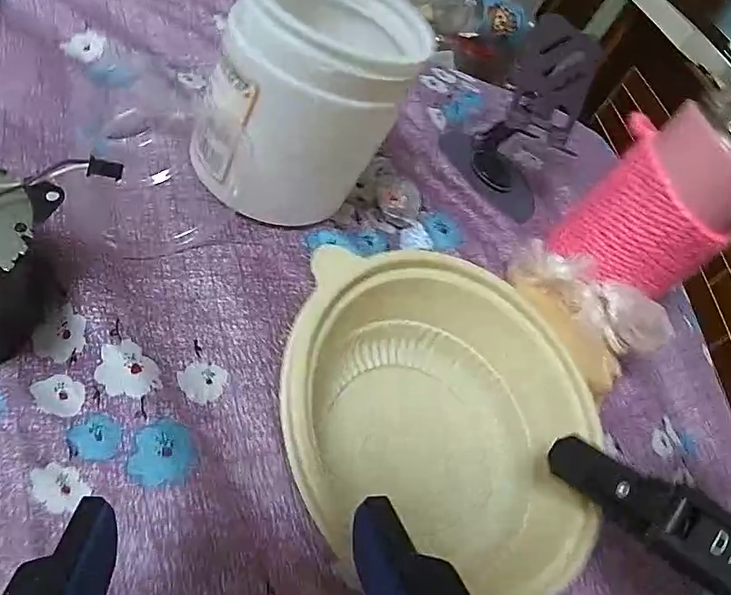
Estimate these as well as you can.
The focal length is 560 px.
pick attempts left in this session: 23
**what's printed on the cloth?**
It has white and blue flower-like or cloud-like blobs, some with small red marks.

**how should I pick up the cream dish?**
Grip it gently by the rim

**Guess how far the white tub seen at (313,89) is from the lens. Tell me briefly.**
20.0 cm from the camera.

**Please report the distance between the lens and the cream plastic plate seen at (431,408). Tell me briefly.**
24.3 cm from the camera.

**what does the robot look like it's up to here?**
It seems to be reaching for or handling the shallow cream dish.

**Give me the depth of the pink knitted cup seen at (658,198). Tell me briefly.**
The camera is 27.4 cm from the pink knitted cup seen at (658,198).

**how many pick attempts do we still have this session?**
23 pick attempts

